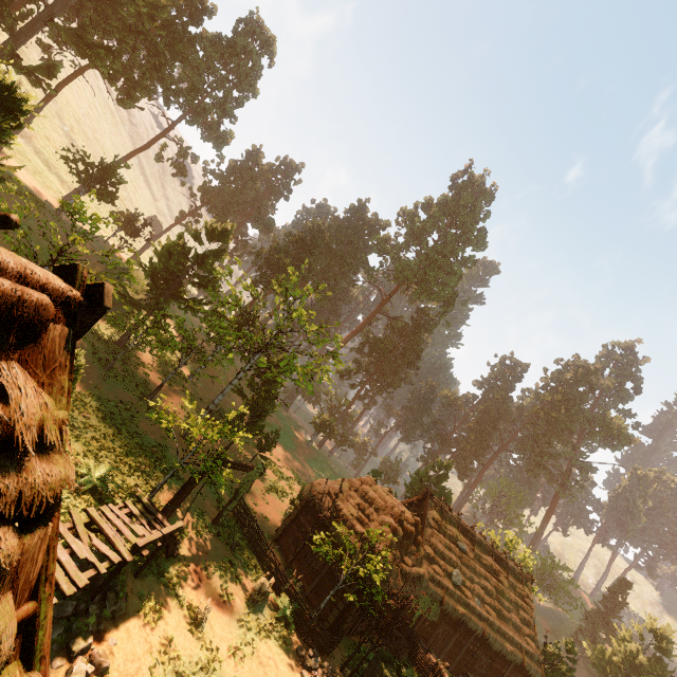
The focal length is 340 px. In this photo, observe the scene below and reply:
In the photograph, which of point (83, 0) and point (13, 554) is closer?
point (13, 554)

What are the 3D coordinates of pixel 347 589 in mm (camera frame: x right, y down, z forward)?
(428, 11956, 16109)

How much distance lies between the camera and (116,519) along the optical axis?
9703 mm

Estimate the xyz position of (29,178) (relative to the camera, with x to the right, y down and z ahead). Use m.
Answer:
(-29.18, -15.11, 31.92)

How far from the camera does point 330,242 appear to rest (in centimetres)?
5909

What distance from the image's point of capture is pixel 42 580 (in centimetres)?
352

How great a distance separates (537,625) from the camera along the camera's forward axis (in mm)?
56250

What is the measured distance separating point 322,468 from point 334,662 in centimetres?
3143

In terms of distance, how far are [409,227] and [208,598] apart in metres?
52.7

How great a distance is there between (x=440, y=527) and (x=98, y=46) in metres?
44.6

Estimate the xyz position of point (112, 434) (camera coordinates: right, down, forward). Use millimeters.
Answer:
(-11405, 4834, 17094)

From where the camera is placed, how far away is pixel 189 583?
12891 millimetres

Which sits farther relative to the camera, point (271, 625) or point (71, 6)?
point (71, 6)

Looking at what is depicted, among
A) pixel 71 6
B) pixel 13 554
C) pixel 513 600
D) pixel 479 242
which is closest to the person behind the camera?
pixel 13 554

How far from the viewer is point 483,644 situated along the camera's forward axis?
22.8 metres

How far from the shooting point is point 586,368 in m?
62.6

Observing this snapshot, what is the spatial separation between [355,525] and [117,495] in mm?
11664

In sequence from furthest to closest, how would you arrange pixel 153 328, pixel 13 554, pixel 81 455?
pixel 153 328 → pixel 81 455 → pixel 13 554

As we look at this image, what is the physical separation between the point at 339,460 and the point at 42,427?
66546 millimetres

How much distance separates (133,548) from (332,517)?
35.6 ft

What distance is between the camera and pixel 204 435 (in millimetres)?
13094

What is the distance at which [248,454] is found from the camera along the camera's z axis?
1209 inches

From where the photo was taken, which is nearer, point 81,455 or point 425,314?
point 81,455
